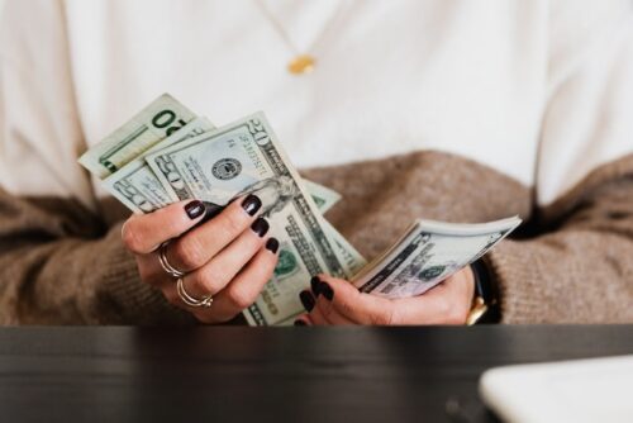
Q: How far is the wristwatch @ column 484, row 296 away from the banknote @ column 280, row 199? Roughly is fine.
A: about 130 mm
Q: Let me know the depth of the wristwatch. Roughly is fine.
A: about 770 mm
